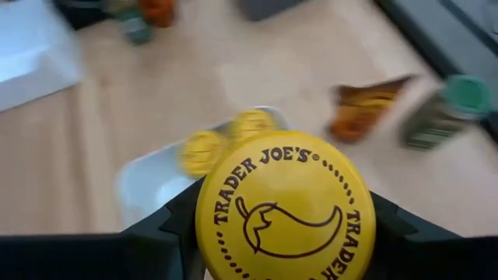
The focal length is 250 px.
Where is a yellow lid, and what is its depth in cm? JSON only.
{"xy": [284, 205], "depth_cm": 6.5}
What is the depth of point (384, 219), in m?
0.066
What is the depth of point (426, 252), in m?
0.051
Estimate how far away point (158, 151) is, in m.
0.282
